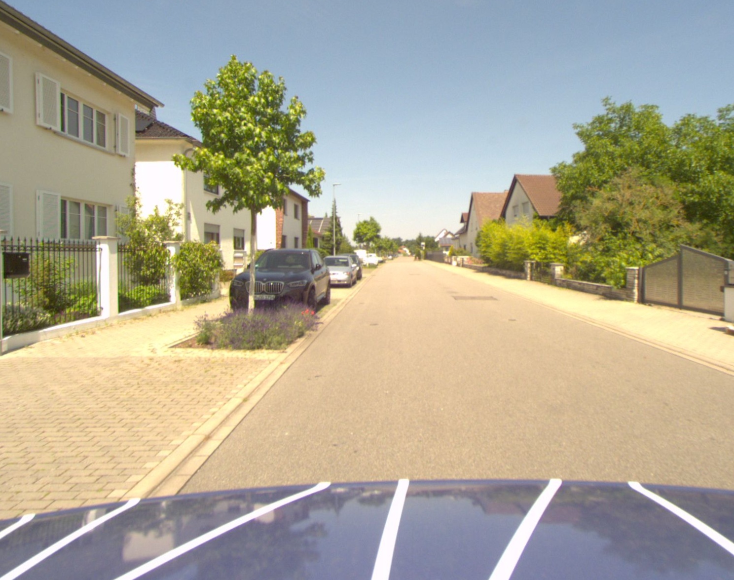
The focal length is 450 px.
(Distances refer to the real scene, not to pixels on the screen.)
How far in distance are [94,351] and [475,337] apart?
6722 millimetres

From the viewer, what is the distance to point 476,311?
12314 mm

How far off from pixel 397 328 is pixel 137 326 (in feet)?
19.0

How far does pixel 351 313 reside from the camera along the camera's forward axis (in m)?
12.8

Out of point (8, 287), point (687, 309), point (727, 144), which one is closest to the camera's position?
point (8, 287)

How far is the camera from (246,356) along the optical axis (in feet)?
24.4

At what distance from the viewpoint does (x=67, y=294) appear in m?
11.3

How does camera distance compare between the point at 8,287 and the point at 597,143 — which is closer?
the point at 8,287

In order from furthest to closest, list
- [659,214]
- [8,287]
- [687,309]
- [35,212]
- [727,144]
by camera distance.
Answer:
[727,144], [659,214], [35,212], [687,309], [8,287]

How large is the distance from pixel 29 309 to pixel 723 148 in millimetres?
27396

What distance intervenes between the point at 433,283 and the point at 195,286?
1253cm

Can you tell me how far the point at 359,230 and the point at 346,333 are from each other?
3644 cm

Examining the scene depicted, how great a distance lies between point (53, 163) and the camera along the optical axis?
12.2m

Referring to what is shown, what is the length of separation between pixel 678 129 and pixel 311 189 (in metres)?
23.6

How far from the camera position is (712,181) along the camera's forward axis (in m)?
19.2

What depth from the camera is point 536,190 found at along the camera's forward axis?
36190 mm

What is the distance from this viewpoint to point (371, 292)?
62.2ft

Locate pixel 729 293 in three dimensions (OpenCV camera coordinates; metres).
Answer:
(7.21, 0.08, 8.32)

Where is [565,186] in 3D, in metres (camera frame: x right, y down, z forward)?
(13.06, -6.75, 27.93)

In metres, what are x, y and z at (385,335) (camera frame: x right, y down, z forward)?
(0.42, 0.92, 9.31)

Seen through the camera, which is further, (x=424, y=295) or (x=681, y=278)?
(x=424, y=295)

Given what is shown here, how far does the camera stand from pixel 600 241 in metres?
15.7

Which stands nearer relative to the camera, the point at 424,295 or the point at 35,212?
the point at 35,212
